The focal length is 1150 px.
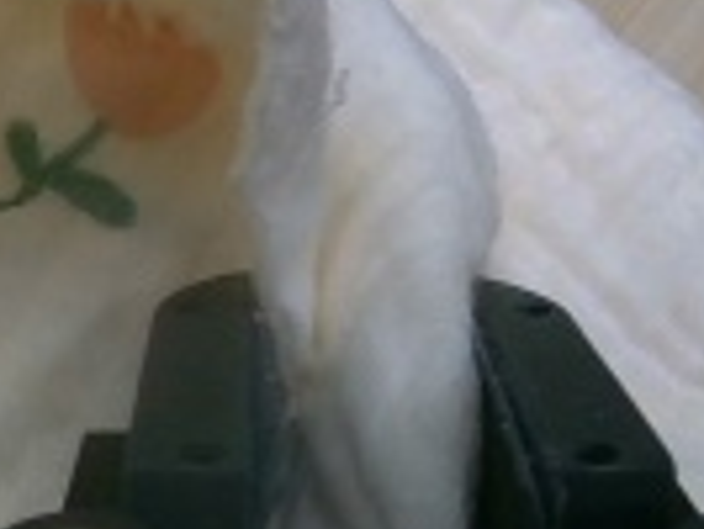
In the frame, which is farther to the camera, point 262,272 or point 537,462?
point 262,272

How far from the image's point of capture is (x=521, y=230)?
0.406ft

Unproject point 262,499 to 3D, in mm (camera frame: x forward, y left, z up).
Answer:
(77, 6, -16)

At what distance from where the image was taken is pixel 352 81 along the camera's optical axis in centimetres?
11.4

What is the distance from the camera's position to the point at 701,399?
0.12 meters

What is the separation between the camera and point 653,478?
75 millimetres

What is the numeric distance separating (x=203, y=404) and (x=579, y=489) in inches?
1.03

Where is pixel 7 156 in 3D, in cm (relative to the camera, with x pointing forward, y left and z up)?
(10.7, 3.3, 1.0)

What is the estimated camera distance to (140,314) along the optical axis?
10.1cm

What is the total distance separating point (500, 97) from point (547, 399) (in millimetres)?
58

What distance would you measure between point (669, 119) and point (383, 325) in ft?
0.18

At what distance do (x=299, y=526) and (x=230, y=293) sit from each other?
2.1cm

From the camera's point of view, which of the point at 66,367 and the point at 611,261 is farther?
the point at 611,261

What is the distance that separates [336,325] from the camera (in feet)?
0.32

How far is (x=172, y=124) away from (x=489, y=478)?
44 mm

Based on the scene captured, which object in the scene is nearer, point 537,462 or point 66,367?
point 537,462

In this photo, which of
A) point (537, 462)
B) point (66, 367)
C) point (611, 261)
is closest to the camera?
point (537, 462)

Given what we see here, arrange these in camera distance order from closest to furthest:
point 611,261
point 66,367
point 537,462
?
point 537,462, point 66,367, point 611,261

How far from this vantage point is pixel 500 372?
8.9cm

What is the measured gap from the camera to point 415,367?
0.310 ft

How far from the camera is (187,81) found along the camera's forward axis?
104 mm

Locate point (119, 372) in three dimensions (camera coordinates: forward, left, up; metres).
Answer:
(0.098, 0.020, -0.009)

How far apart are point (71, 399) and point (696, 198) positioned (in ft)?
0.24
